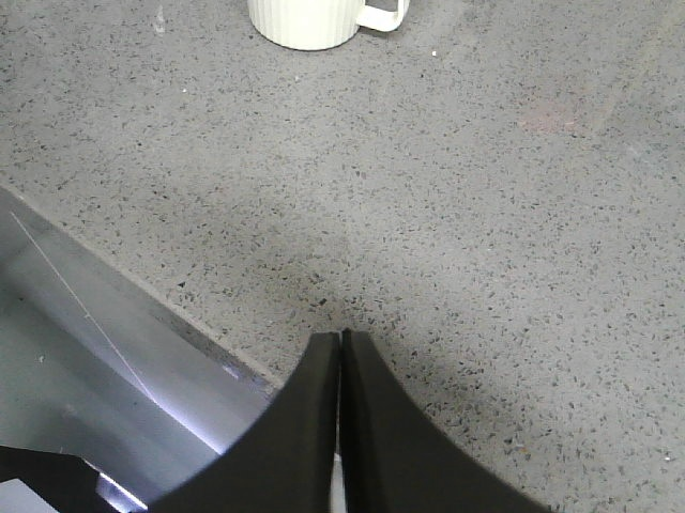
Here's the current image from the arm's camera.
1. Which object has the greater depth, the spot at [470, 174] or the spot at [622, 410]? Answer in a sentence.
Between the spot at [470, 174] and the spot at [622, 410], the one lying at greater depth is the spot at [470, 174].
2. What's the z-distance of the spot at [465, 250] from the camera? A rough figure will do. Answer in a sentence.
The camera sees the spot at [465, 250] at a depth of 26 centimetres.
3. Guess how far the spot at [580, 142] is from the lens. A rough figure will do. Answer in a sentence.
Along the camera's viewing axis, the spot at [580, 142] is 32 centimetres out.
